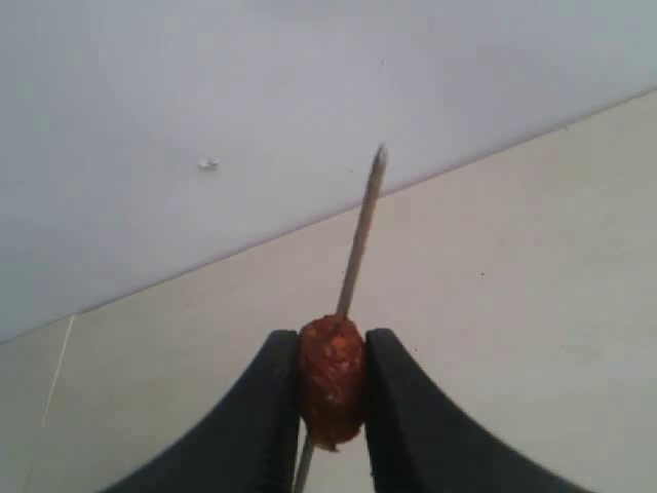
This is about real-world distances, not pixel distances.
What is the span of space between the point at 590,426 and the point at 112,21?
0.356 meters

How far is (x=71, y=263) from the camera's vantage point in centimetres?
63.4

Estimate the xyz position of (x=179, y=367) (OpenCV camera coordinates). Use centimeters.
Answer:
(-16.3, 15.5, 56.1)

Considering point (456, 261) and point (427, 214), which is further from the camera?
point (427, 214)

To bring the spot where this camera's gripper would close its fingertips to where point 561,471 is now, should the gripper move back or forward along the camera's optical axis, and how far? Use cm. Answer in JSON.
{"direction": "forward", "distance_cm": 15.6}

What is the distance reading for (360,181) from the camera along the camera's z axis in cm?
43.7

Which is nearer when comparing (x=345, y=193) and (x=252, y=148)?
(x=252, y=148)

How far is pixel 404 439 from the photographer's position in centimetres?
7.3

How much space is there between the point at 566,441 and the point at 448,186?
0.198m

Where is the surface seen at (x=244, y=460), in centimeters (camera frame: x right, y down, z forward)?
(-1.1, 3.1, 6.8)

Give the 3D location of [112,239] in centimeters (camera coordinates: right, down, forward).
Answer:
(-24.0, 1.5, 56.8)

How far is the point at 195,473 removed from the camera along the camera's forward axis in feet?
0.212

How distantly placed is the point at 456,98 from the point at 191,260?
38.2cm

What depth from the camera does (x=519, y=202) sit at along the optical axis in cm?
35.6

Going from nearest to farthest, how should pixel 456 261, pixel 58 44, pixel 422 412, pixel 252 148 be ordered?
1. pixel 422 412
2. pixel 58 44
3. pixel 456 261
4. pixel 252 148

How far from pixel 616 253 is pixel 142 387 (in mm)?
515

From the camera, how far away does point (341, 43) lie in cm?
30.7

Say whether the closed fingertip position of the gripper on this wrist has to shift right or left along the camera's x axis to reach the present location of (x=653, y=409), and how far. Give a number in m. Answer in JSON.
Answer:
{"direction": "right", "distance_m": 0.164}

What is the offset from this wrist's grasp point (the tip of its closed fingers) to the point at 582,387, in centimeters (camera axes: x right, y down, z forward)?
(14.1, 5.6, 16.4)

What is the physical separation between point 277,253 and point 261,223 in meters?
0.036

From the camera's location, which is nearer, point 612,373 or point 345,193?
point 612,373

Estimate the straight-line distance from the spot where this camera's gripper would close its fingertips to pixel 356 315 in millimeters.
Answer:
301

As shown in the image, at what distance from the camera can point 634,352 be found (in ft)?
0.899

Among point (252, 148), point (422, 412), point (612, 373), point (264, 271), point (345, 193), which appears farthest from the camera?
point (264, 271)

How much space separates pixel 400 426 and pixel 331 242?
39.6 cm

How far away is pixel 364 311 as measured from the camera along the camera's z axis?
41.3 centimetres

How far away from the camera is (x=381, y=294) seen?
409 mm
